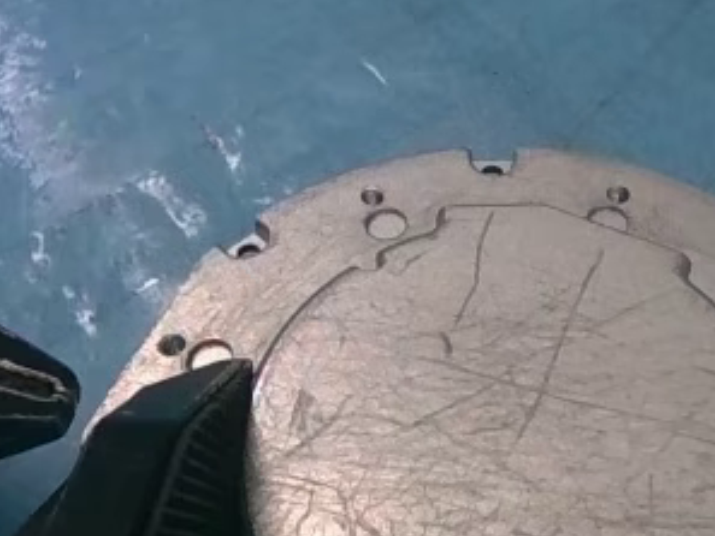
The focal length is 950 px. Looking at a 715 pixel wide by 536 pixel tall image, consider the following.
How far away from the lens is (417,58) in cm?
20.0

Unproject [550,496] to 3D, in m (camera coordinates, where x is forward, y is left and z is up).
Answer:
(0.089, -0.018, -0.022)

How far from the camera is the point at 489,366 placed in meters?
0.099

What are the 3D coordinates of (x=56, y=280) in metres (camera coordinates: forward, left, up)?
(0.178, 0.055, -0.002)

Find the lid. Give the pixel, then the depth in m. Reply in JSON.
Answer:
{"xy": [523, 455], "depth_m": 0.092}

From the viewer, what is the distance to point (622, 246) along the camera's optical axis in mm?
108

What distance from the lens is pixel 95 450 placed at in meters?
0.082

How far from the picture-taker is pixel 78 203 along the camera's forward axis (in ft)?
0.619

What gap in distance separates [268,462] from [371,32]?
132mm

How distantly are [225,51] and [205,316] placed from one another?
0.109 meters

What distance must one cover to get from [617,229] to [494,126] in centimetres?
7.2

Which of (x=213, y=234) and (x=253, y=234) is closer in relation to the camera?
(x=253, y=234)

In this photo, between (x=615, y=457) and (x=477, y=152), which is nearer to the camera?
(x=615, y=457)

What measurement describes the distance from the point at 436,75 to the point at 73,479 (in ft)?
0.447

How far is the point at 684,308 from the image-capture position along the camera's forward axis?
0.102m

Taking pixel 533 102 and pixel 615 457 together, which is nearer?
pixel 615 457

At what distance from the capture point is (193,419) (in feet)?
0.284

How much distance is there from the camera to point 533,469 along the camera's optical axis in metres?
0.091
